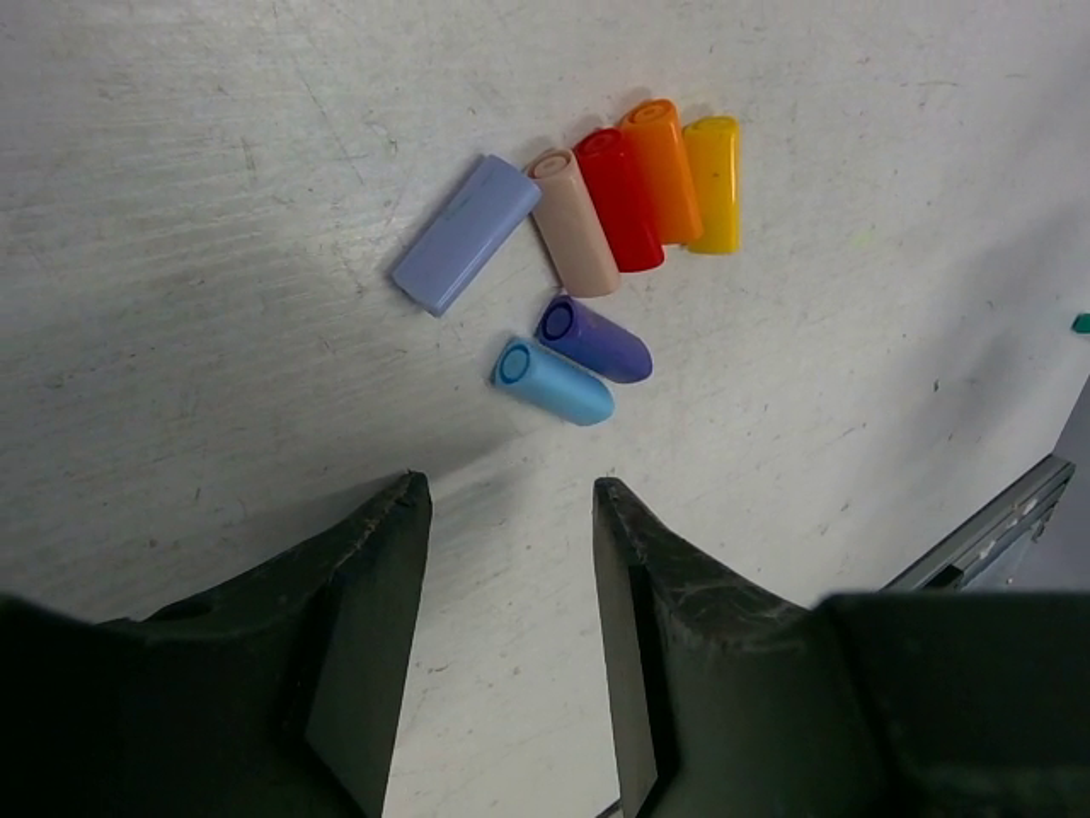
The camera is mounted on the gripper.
<question>Tell me how wide the light blue cap at (554, 380) is. Roughly is fine.</question>
<answer>12 millimeters</answer>
<question>Tell me how wide the purple cap at (593, 336) is. Roughly is fine.</question>
<answer>12 millimeters</answer>
<question>Tell me how wide the beige cap at (574, 222) is. Roughly is fine.</question>
<answer>12 millimeters</answer>
<question>Tell me how wide the red cap at (619, 200) is. Roughly is fine.</question>
<answer>12 millimeters</answer>
<question>Tell me how wide the lavender cap at (464, 236) is. Roughly is fine.</question>
<answer>12 millimeters</answer>
<question>Compute the real length of the lavender cap at (464, 236). Roughly is fine.</question>
<answer>30 millimeters</answer>
<question>distance the beige cap at (574, 222) and the white table at (205, 394)
Roughly is fine.</question>
<answer>77 millimeters</answer>
<question>Straight-line distance, the orange cap at (661, 171) to the red cap at (619, 200)? Roughly is fine.</question>
<answer>12 millimeters</answer>
